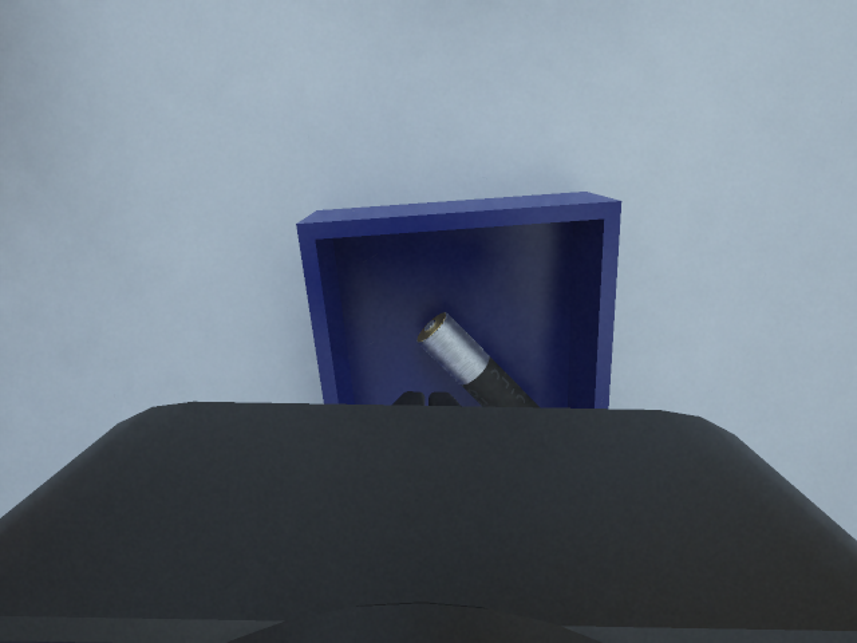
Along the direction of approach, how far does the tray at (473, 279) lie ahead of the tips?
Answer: 7.6 cm
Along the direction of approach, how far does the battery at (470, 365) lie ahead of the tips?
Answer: 5.9 cm
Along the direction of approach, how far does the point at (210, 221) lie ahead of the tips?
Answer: 7.4 cm
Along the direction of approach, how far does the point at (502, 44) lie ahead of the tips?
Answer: 7.5 cm
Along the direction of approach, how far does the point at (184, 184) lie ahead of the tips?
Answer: 7.3 cm
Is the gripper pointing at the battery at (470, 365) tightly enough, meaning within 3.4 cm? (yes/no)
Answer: yes
